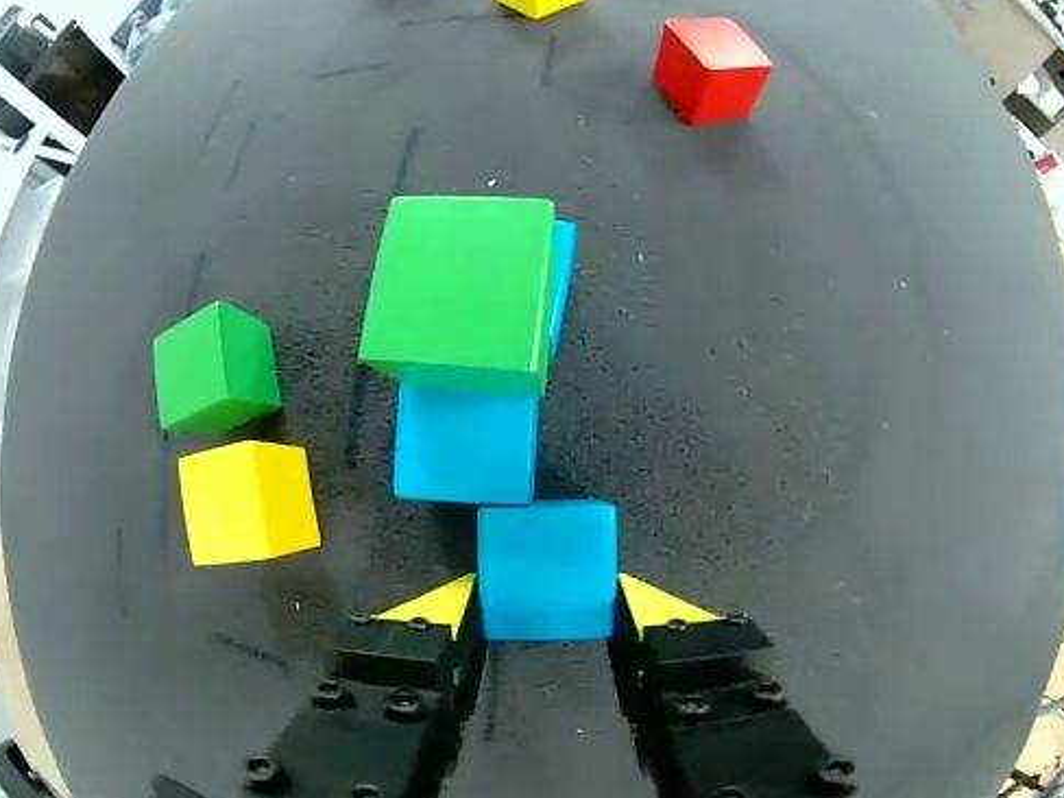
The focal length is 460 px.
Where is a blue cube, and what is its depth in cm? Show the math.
Pixel: (548, 567)
Endpoints: (478, 571), (618, 571)
Span in the image = 618 - 478 = 140 px
Real span ≈ 3.1 cm
Distance from the camera = focal length · real span / span in the image = 460 · 3.1 / 140 = 10.2 cm
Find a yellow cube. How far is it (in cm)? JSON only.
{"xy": [245, 502], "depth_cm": 9.6}
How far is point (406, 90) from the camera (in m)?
0.144
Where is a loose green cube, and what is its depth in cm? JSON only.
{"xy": [216, 367], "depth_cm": 10.0}
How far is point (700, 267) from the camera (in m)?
0.132
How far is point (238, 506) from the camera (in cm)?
9.5
